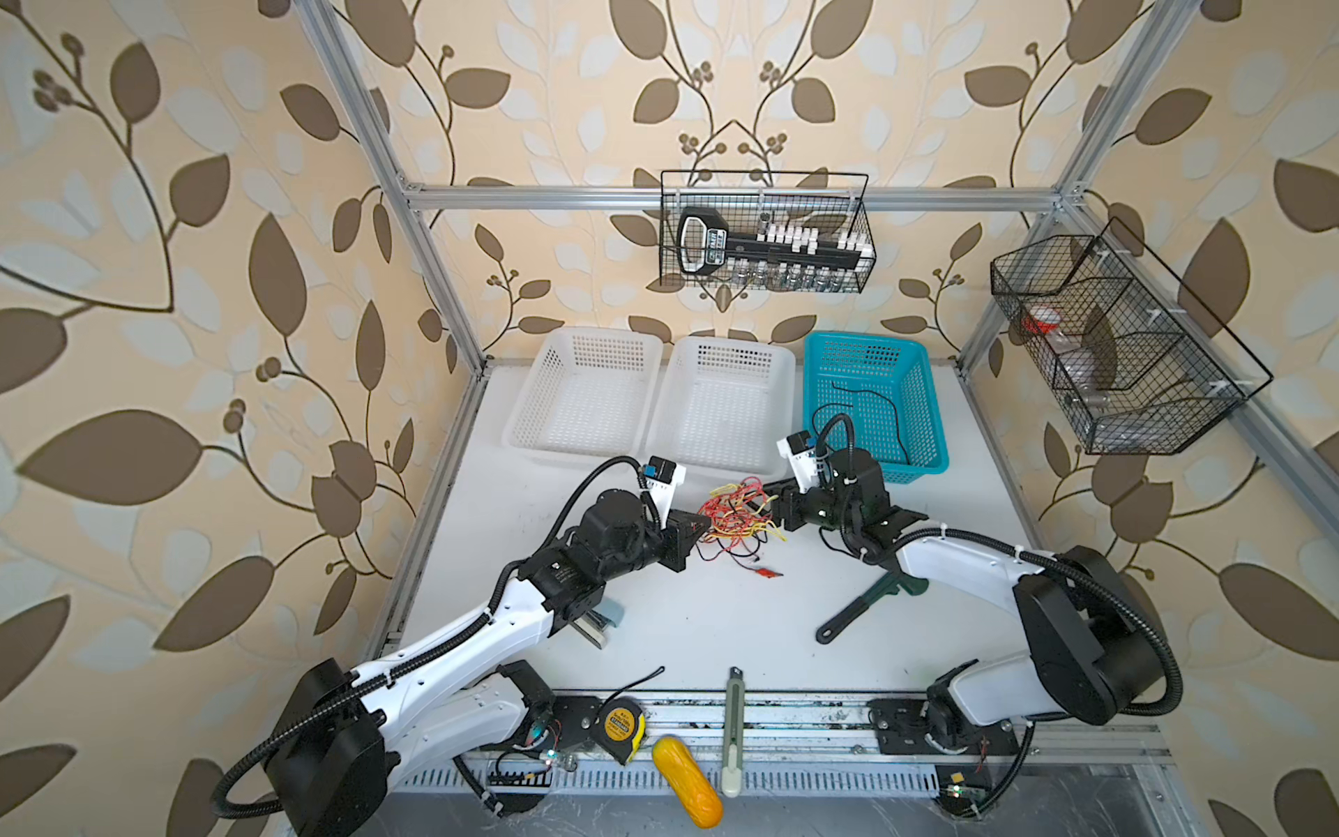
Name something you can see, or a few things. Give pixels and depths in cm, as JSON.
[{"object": "aluminium frame", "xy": [623, 739], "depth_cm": 71.1}, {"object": "yellow corn cob toy", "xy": [685, 777], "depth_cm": 68.1}, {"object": "green black pipe wrench", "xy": [824, 632], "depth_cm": 83.2}, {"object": "yellow black tape measure", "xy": [619, 725], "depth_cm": 72.4}, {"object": "white utility knife", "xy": [734, 687], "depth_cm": 77.9}, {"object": "black socket tool set", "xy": [706, 244], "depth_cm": 85.5}]
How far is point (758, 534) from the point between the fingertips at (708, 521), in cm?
7.6
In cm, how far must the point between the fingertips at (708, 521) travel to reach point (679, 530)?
11.2
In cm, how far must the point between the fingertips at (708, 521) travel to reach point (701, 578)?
18.7
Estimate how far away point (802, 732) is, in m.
0.750
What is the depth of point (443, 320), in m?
1.132
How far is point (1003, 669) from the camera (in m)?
0.571
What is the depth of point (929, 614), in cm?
86.7
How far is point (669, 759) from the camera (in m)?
0.691
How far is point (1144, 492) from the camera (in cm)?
78.5
